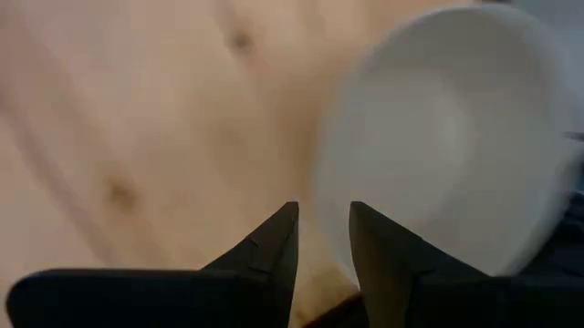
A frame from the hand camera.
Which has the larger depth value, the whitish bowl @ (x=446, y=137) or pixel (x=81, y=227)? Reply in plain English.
Out of the whitish bowl @ (x=446, y=137) and pixel (x=81, y=227), the one further from the camera is the whitish bowl @ (x=446, y=137).

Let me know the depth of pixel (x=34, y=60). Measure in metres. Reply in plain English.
Measured from the camera, pixel (x=34, y=60) is 0.163 metres away.

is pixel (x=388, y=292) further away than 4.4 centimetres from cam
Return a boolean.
True

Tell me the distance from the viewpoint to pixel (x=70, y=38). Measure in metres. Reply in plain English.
Pixel (x=70, y=38) is at a depth of 0.167 metres.

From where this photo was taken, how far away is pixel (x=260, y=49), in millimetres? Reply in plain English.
Seen from the camera, pixel (x=260, y=49) lies at a depth of 197 millimetres.

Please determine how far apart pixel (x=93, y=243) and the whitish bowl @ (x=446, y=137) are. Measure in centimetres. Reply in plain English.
A straight line from pixel (x=93, y=243) to the whitish bowl @ (x=446, y=137) would be 25.8 centimetres long.

